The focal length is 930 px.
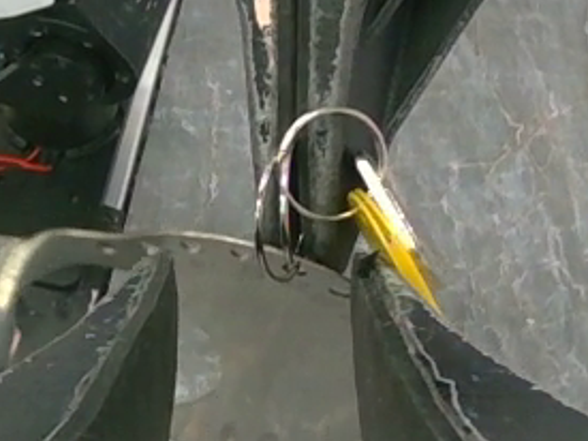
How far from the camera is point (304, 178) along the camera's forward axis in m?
0.15

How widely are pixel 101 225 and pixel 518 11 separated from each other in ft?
1.01

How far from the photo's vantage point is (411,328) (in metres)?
0.11

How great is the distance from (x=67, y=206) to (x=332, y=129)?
0.37 m

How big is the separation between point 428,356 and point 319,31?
0.06m

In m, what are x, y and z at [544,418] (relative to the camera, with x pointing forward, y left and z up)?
(0.085, -0.022, -0.018)

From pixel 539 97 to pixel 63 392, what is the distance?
531mm

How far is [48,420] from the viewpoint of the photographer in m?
0.08

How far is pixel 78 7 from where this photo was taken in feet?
1.21

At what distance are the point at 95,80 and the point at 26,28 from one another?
3.6 centimetres

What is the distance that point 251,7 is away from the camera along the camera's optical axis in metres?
0.14

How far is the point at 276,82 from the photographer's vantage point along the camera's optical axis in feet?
0.47

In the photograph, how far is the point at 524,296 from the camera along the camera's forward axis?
0.52 m

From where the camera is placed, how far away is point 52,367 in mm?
97

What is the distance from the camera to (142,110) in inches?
20.65

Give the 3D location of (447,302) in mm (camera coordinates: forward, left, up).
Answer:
(513, -84, -45)

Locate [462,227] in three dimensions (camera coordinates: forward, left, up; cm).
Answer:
(53.4, -9.7, -0.4)
